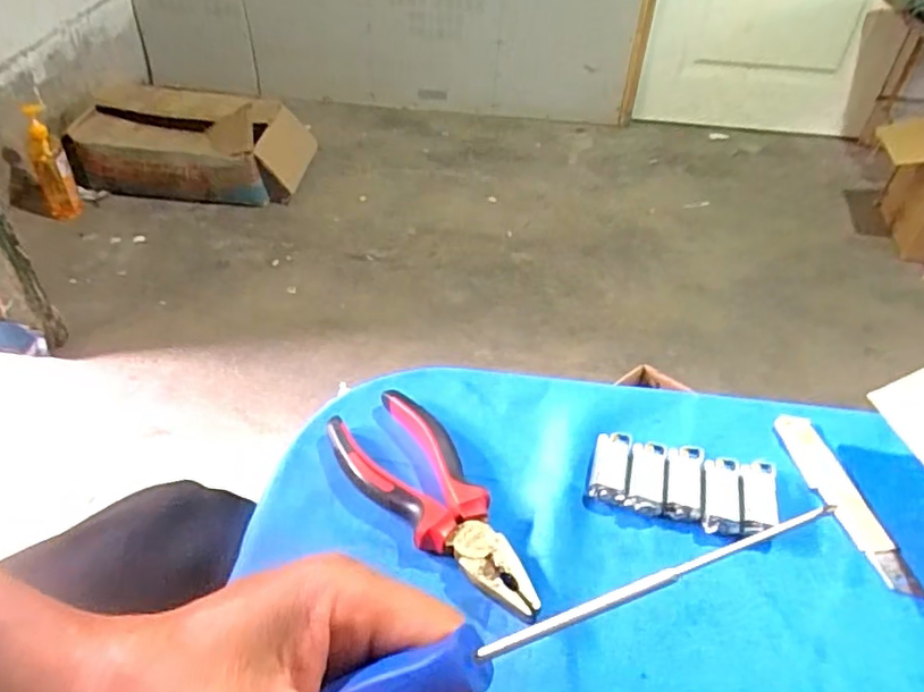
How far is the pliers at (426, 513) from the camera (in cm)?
35.7
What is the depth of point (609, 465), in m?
0.379
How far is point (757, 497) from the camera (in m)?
0.365
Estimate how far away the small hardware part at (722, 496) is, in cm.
37.6
